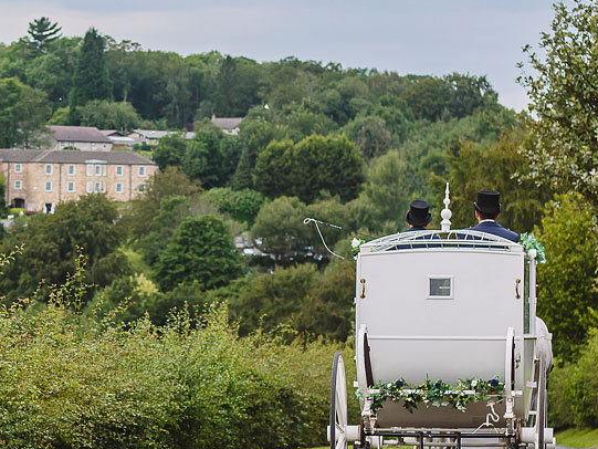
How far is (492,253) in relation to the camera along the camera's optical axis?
44.6ft

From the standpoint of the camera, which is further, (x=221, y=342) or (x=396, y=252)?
(x=221, y=342)

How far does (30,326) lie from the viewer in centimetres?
1973

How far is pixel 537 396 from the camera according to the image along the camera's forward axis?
1401 cm

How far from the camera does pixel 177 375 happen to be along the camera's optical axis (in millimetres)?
21844

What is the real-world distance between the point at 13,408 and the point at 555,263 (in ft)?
105

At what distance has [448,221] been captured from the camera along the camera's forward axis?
14452 millimetres

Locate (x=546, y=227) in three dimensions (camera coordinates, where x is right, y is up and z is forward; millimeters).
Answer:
(8612, -84, 45437)

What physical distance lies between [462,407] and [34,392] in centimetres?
545

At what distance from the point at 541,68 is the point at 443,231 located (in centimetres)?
908

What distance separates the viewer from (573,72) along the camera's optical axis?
21.5 metres

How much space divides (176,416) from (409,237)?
906 centimetres

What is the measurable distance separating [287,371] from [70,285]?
7.59 m

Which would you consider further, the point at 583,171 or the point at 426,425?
the point at 583,171

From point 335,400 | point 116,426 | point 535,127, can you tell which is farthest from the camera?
point 535,127

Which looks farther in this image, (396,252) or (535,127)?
(535,127)

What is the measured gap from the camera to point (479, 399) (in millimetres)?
13575

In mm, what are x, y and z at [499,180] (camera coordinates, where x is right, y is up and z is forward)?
(9087, 2011, 59112)

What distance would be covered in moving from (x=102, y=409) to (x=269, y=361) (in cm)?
1134

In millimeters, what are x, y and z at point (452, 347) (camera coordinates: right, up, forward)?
(1595, -1289, 13537)

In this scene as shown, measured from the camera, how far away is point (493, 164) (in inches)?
2354

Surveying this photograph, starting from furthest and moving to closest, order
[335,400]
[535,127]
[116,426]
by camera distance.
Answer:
[535,127]
[116,426]
[335,400]

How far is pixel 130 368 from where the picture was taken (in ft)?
68.0
